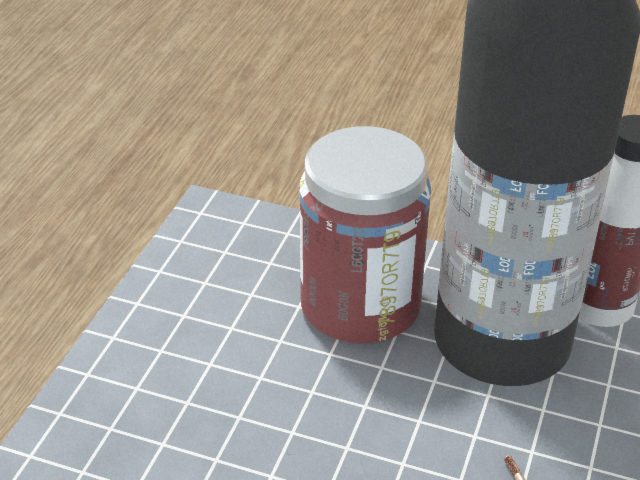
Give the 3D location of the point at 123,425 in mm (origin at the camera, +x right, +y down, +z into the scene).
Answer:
(-116, 109, 661)

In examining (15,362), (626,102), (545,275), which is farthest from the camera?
(626,102)

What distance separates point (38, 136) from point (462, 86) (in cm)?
156.0

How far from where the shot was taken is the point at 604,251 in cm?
68.9

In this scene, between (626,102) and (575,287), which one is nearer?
(575,287)

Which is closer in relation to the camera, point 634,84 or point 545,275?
point 545,275

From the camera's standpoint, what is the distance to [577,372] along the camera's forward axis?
696 millimetres

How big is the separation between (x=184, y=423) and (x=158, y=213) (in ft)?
4.03

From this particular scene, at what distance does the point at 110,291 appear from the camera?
5.646ft

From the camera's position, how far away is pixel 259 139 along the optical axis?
2031 millimetres

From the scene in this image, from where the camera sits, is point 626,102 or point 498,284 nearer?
point 498,284

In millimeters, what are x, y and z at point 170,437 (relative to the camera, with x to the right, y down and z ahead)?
(-87, 115, 655)

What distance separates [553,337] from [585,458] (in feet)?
0.24

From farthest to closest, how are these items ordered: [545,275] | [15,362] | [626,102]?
[626,102] > [15,362] > [545,275]

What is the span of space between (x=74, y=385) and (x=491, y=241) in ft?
0.88

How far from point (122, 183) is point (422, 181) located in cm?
133.9

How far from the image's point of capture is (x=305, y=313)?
0.72 meters

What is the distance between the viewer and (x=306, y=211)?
0.67 meters

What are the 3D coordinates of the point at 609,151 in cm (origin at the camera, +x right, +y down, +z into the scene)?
(15.3, -4.7, 59.4)

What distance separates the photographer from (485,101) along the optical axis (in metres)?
0.57

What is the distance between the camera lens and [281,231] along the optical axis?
31.45 inches

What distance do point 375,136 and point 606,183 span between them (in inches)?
5.63

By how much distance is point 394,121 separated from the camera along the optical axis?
2078mm
